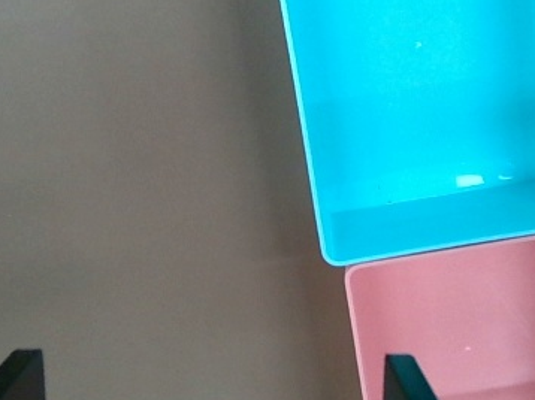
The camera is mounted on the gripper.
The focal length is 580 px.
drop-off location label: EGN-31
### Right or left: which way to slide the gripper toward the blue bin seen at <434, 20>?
right

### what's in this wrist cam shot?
A bright blue plastic bin and a pink one sit side by side on a plain grey-brown surface, with dark gripper tips showing at the bottom edge.

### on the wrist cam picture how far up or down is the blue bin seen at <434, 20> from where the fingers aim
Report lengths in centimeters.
14.1 up

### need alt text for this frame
Two colored plastic bins on a plain surface, seen from a gripper camera.

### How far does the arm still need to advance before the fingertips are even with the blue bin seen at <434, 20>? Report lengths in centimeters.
38.4

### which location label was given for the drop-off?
The drop-off label is EGN-31.

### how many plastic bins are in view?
There are two bins in view.

